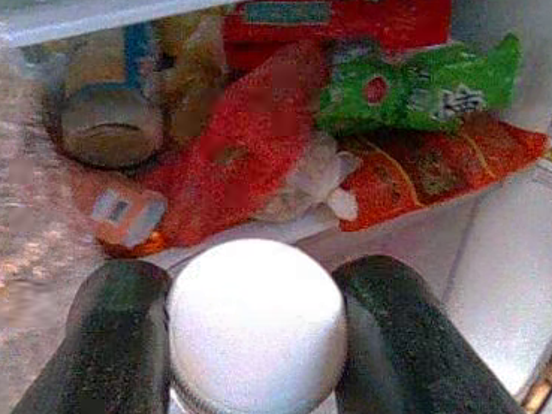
Q1. Is pixel x=235, y=15 more in the foreground than the white cap at x=255, y=332? True or false?
A1. false

Q2. What depth would a depth sensor at the camera report for pixel x=509, y=172? (Unit: centimetres) Tell me briefly.
A2. It's about 58.4 cm away.

Q3. How far is pixel x=255, y=290 from where the picture was taken? (Unit: centimetres) Tell me briefly.
A3. Maybe 9.0 cm.

Q4. Camera-to-pixel x=106, y=341 range? (Unit: centimetres) Tell me briefly.
A4. 7.1 cm or so.

Q5. Along the viewing direction, how far away is pixel x=183, y=223? (Unit: centimetres) Tell me briefly.
A5. About 50.3 cm.

